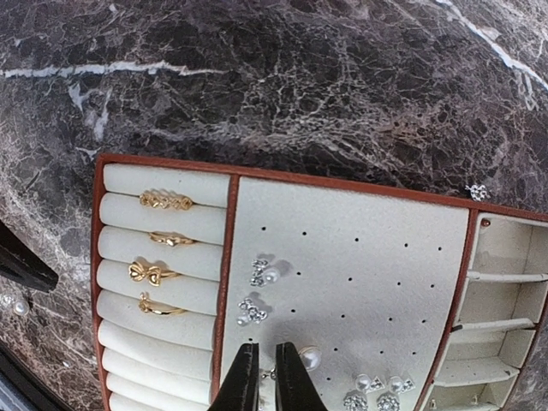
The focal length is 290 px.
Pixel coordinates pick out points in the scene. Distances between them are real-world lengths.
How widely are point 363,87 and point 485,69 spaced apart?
0.233 feet

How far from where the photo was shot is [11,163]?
0.463 ft

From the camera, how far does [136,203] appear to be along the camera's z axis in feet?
0.357

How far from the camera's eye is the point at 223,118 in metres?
0.124

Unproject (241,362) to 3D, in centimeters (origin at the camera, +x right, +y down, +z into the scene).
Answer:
(-0.7, 4.6, 7.8)

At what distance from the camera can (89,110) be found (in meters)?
0.132

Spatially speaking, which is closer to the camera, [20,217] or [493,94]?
[493,94]

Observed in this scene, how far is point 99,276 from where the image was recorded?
0.111m

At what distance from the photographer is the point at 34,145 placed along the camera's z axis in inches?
5.42

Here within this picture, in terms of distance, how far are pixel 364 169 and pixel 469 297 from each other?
8.1 cm

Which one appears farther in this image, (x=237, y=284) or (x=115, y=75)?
(x=115, y=75)

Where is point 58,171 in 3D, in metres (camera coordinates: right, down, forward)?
(-0.116, -0.019, 0.136)

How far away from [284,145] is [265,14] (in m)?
0.066

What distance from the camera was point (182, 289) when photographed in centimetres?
10.7

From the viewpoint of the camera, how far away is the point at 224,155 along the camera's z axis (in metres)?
0.125

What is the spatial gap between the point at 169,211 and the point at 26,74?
15.6cm

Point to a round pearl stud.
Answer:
(310,359)
